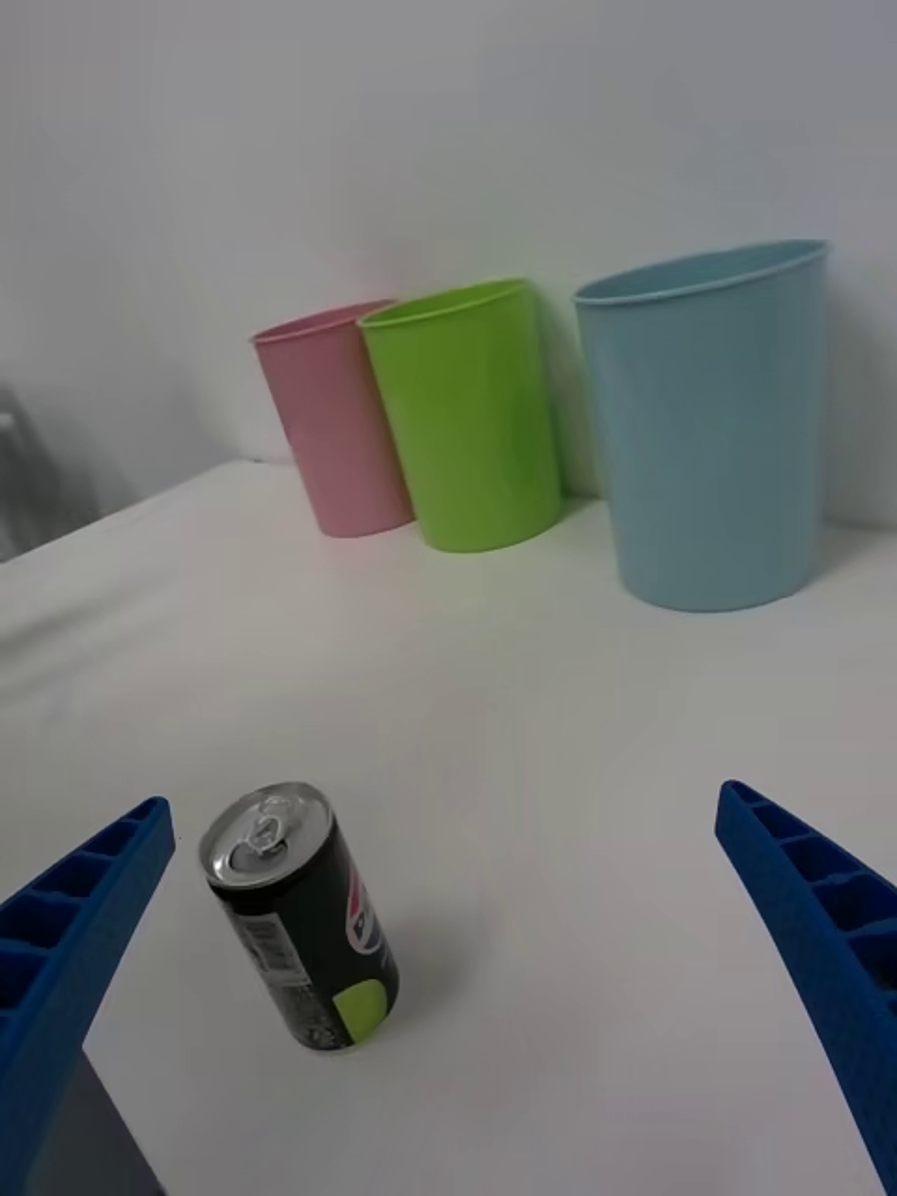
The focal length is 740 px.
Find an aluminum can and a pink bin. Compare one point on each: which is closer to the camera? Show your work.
Aluminum can: at (301, 914), depth ~ 26.4 cm
Pink bin: at (337, 421), depth ~ 73.4 cm
Comparison: 26.4 < 73.4
Closer: aluminum can
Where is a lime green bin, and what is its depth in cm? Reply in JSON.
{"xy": [466, 415], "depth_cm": 63.5}
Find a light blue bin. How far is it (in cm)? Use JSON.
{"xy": [711, 445], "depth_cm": 46.1}
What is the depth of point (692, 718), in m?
0.429
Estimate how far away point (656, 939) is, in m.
0.312
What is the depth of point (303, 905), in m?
0.262
